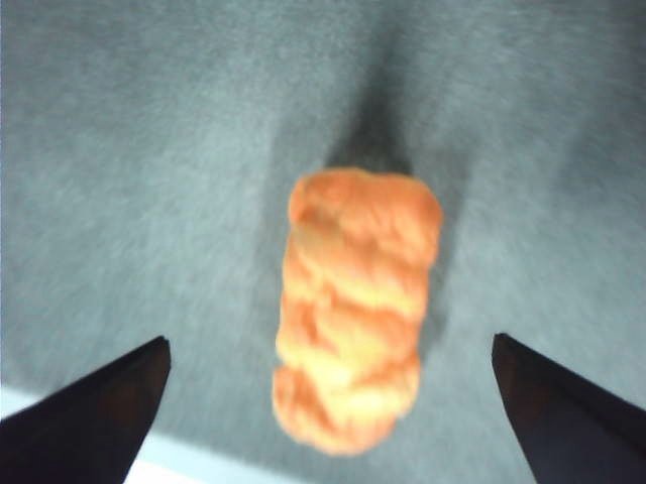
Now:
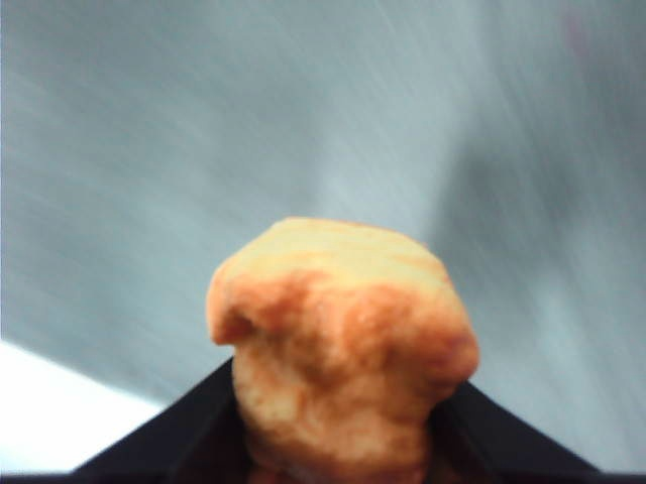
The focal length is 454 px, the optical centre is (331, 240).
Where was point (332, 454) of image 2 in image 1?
moved
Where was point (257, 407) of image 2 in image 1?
moved
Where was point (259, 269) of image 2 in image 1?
moved
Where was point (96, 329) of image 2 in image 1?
[10, 335]
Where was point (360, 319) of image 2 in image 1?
moved
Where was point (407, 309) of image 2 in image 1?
moved
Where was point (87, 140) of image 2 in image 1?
out of view
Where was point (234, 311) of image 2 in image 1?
moved
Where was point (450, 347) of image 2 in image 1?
moved
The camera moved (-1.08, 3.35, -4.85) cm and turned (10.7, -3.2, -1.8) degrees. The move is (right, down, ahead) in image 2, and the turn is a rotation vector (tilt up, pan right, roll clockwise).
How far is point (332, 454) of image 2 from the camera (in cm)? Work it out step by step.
Same point in image 1: it moved, so can't triangulate
Depth ≈ 7.7 cm
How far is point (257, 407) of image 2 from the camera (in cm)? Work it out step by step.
Same point in image 1: it moved, so can't triangulate
Depth ≈ 8.2 cm
